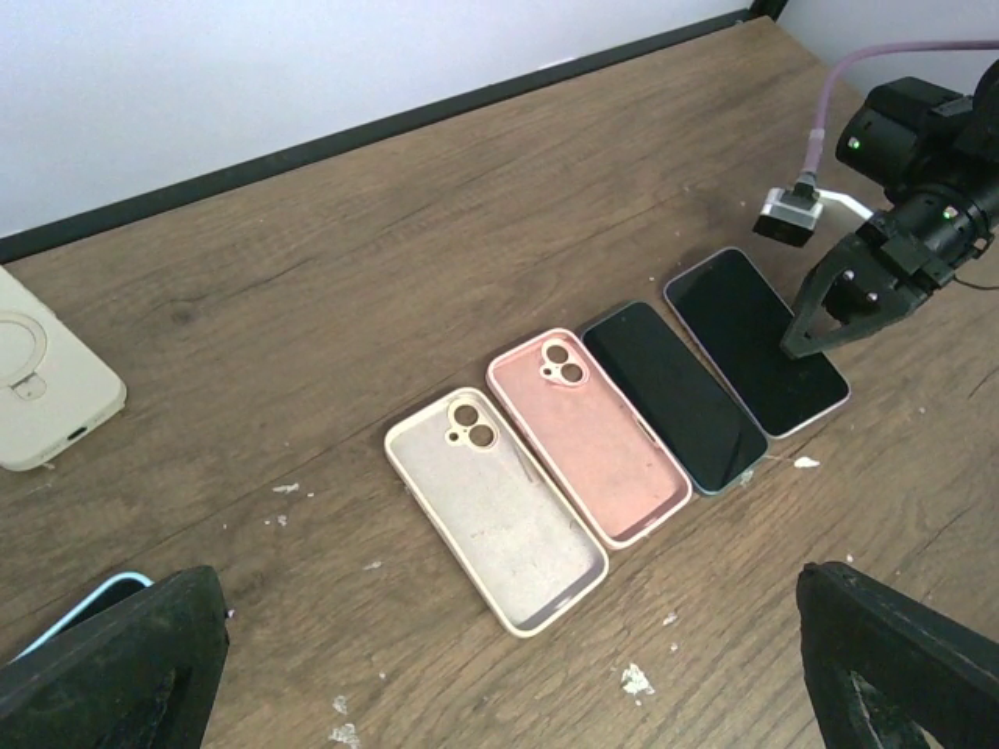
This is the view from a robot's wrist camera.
> gap between jaw tips and the phone case near x=511, y=529? Roughly is fine.
29 centimetres
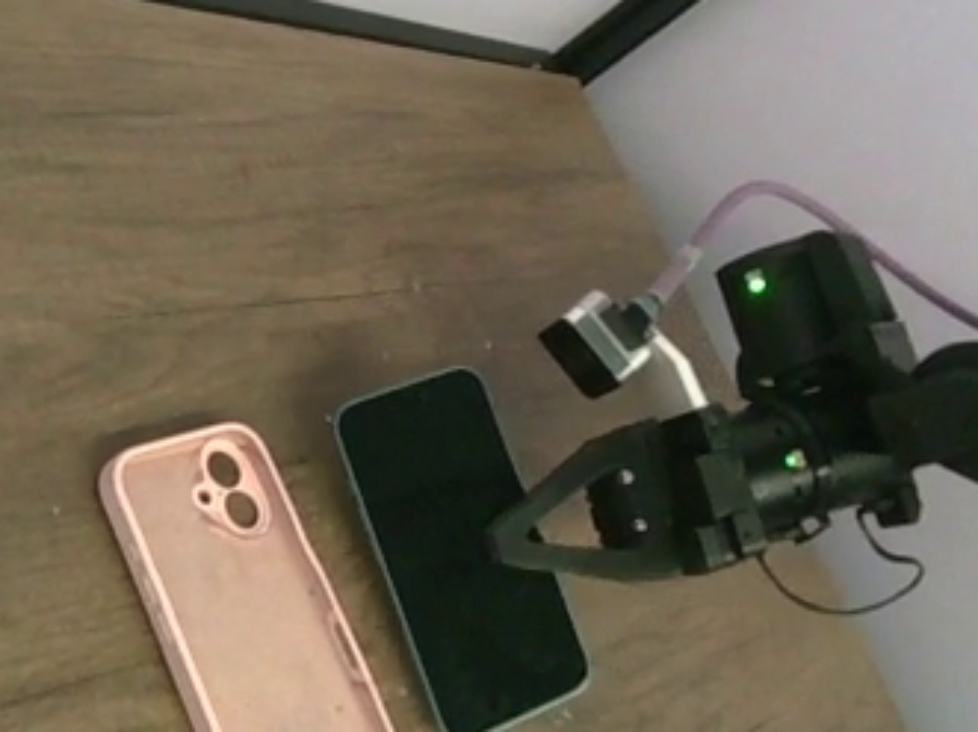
> gap between jaw tips and the phone case near x=261, y=653? Roughly is fine.
35 centimetres
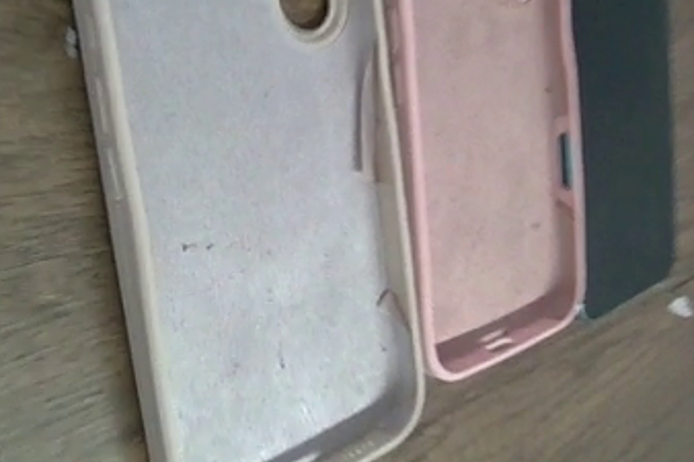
> gap between jaw tips and the phone case near x=245, y=122? Roughly is fine.
10 centimetres
